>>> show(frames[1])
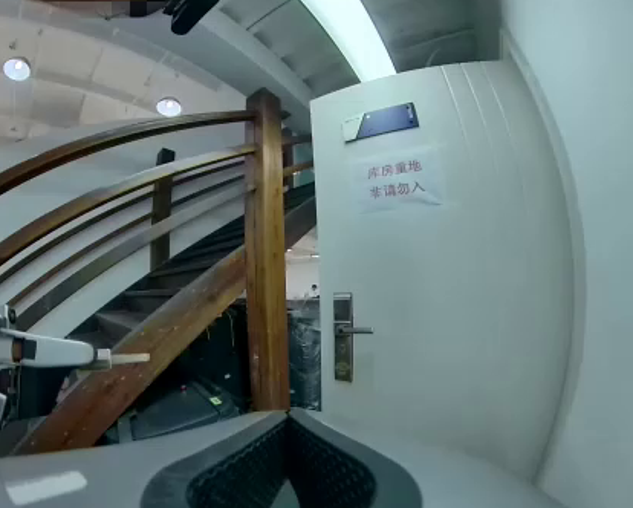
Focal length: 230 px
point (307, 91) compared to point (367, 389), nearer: point (367, 389)
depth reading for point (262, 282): 1060 millimeters
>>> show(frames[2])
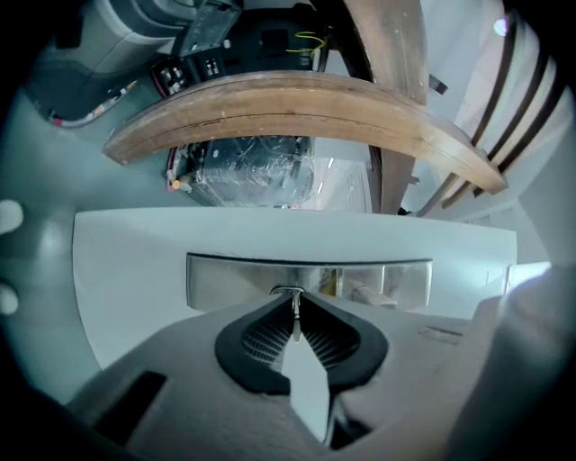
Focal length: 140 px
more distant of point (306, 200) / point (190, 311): point (306, 200)
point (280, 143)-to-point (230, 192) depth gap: 245 millimeters
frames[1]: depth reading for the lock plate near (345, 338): 794 millimeters
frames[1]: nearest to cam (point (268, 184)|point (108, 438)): point (108, 438)
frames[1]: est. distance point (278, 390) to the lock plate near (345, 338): 516 millimeters
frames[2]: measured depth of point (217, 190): 935 millimeters
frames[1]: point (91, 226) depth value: 1376 millimeters
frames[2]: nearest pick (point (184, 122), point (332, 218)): point (332, 218)
